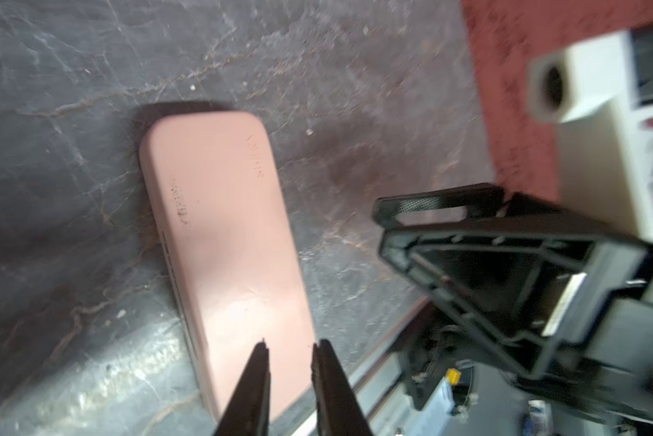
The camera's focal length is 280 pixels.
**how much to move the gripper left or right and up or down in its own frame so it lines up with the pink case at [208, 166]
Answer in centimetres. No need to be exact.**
Left: 4 cm, up: 3 cm

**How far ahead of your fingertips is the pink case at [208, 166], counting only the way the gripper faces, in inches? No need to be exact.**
3 in

